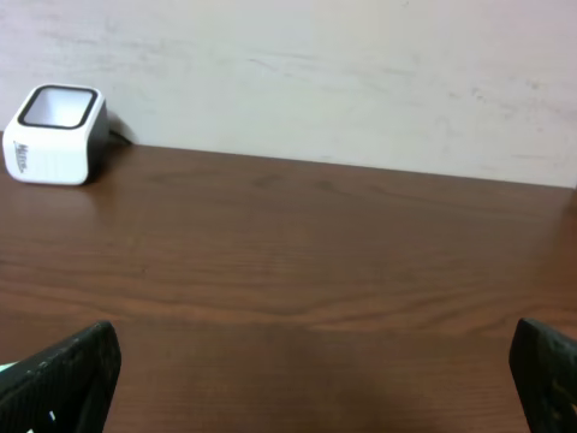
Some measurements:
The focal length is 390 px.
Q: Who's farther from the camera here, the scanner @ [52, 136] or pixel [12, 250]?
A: scanner @ [52, 136]
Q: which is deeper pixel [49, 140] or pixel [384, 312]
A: pixel [49, 140]
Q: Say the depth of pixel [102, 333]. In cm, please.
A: 9.2
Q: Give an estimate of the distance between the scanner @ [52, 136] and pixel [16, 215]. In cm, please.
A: 9.7
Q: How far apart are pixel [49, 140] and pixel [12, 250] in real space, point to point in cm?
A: 14.3
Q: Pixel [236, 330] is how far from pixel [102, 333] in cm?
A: 23.2
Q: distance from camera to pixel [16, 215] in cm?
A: 41.5
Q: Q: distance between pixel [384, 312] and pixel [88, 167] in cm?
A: 37.0
